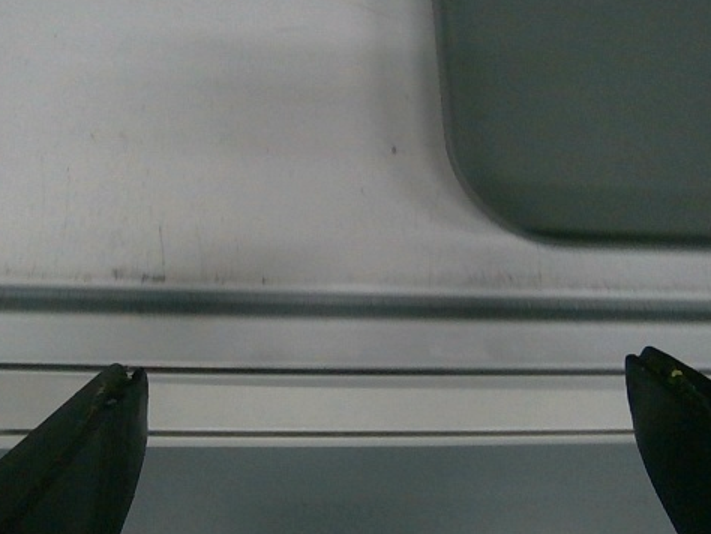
**Question:** Say the depth of the spot at pixel [416, 17]. Answer in metres. A rough figure will do. Number only.
**Answer:** 0.19

**Question:** Estimate how far the spot at pixel [669, 386] lies from the spot at pixel [416, 17] in the physical scene. Answer in metres. A rough figure will do. Number only.
**Answer:** 0.14

**Question:** Say the depth of the spot at pixel [357, 303]. Answer in metres. A rough figure will do. Number only.
**Answer:** 0.17

